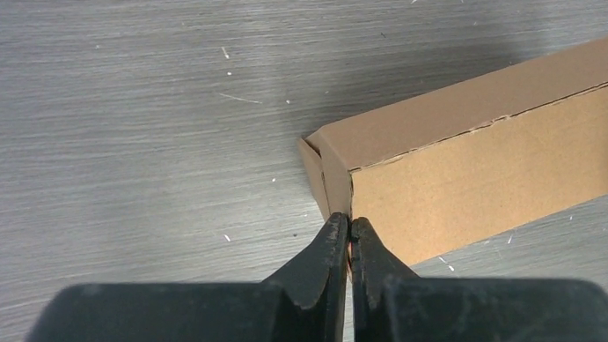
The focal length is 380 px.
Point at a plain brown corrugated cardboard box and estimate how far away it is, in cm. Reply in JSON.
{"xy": [476, 157], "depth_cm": 19.3}
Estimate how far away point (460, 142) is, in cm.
18.9
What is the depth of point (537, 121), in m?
0.195
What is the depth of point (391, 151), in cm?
18.5
